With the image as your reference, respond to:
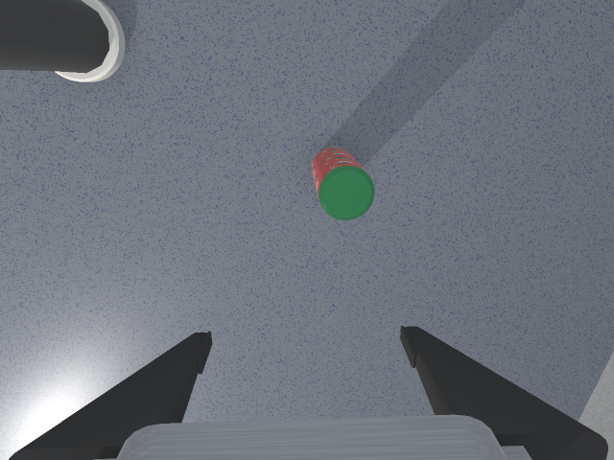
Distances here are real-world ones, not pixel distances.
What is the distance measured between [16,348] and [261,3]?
55.9 centimetres

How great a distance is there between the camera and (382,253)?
54.9cm

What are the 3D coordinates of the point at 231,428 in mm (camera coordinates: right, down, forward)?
(-12, 33, 68)

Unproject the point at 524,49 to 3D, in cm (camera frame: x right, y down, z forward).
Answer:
(25.0, -20.8, 47.2)

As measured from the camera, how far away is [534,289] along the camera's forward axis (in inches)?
22.68

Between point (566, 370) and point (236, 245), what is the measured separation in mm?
530

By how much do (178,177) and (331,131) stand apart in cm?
19.5

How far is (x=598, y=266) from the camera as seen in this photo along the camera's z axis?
0.568m

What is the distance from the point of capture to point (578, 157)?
517 mm

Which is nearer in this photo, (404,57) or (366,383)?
(404,57)

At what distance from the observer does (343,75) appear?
0.474m

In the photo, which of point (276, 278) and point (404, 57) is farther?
point (276, 278)

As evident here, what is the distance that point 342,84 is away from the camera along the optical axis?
47.7 centimetres

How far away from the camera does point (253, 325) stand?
0.577 metres

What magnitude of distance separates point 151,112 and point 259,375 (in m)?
0.389

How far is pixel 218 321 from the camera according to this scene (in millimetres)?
573
